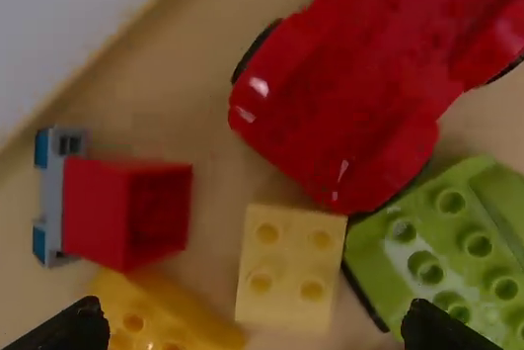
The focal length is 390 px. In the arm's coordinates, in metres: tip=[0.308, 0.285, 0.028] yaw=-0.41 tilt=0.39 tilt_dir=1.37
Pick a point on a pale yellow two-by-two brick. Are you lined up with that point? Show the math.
Pale yellow two-by-two brick: pixel (290, 267)
Going straight down, the gripper lands at: (261, 275)
Error right in the image ≈ 0.010 m
Error up in the image ≈ 0.003 m
Image right, in the arm's axes = (cos(yaw), sin(yaw)) = (cos(-0.41), sin(-0.41)) = (0.917, -0.399)
Image up, in the arm's axes = (-sin(yaw), cos(yaw)) = (0.399, 0.917)
Move = error right · image right + error up · image up = 0.010 · (0.917, -0.399) + 0.003 · (0.399, 0.917) = (0.010, -0.001) m
New position = tip + move = (0.308, 0.285) + (0.010, -0.001) = (0.318, 0.284) m
Distance to move = √(0.010² + (-0.001)²) = 0.010 m
Lined up (within 0.02 m)? 0.010 < 0.02, so yes
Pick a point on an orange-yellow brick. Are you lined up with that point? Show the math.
Orange-yellow brick: pixel (167, 338)
Going straight down, the gripper lands at: (261, 275)
Error right in the image ≈ -0.033 m
Error up in the image ≈ -0.024 m
Image right, in the arm's axes = (cos(yaw), sin(yaw)) = (cos(-0.41), sin(-0.41)) = (0.917, -0.399)
Image up, in the arm's axes = (-sin(yaw), cos(yaw)) = (0.399, 0.917)
Move = error right · image right + error up · image up = -0.033 · (0.917, -0.399) + (-0.024) · (0.399, 0.917) = (-0.040, -0.009) m
New position = tip + move = (0.308, 0.285) + (-0.040, -0.009) = (0.268, 0.276) m
Distance to move = √((-0.040)² + (-0.009)²) = 0.041 m
Lined up (within 0.02 m)? 0.041 ≥ 0.02, so no
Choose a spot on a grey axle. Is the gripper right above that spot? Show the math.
Grey axle: pixel (54, 198)
Going straight down, the gripper lands at: (261, 275)
Error right in the image ≈ -0.072 m
Error up in the image ≈ 0.025 m
Image right, in the arm's axes = (cos(yaw), sin(yaw)) = (cos(-0.41), sin(-0.41)) = (0.917, -0.399)
Image up, in the arm's axes = (-sin(yaw), cos(yaw)) = (0.399, 0.917)
Move = error right · image right + error up · image up = -0.072 · (0.917, -0.399) + 0.025 · (0.399, 0.917) = (-0.056, 0.052) m
New position = tip + move = (0.308, 0.285) + (-0.056, 0.052) = (0.252, 0.337) m
Distance to move = √((-0.056)² + 0.052²) = 0.076 m
Lined up (within 0.02 m)? 0.076 ≥ 0.02, so no
